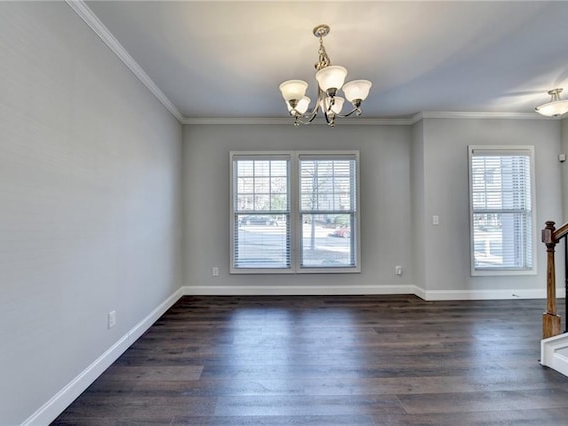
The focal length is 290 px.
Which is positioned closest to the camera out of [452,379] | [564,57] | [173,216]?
[452,379]

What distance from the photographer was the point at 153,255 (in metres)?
3.11

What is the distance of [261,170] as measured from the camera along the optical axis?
420 cm

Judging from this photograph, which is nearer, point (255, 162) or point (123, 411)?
point (123, 411)

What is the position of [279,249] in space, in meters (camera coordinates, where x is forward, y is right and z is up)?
(4.21, -0.07, -0.53)

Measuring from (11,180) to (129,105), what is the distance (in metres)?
1.45

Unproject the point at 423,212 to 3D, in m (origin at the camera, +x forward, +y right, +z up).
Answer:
(4.02, 1.91, 0.01)

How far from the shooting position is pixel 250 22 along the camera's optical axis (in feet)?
6.74

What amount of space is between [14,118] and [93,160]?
0.65m

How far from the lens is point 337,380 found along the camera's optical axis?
2.07m

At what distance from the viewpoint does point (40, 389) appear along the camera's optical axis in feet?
5.14

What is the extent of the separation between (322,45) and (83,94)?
5.76 ft

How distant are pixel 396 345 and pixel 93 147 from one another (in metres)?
2.94

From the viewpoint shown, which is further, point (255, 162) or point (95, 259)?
point (255, 162)

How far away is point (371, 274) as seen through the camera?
424 cm

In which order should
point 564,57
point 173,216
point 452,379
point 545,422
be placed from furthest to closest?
point 173,216 → point 564,57 → point 452,379 → point 545,422

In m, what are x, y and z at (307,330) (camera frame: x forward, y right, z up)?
(2.94, 0.24, -1.19)

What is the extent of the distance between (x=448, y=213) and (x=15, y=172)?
444 cm

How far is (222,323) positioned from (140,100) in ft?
7.94

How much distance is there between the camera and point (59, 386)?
1.71 metres

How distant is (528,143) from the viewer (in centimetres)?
408

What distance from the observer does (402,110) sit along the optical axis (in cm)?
390

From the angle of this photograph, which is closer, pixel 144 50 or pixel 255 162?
pixel 144 50
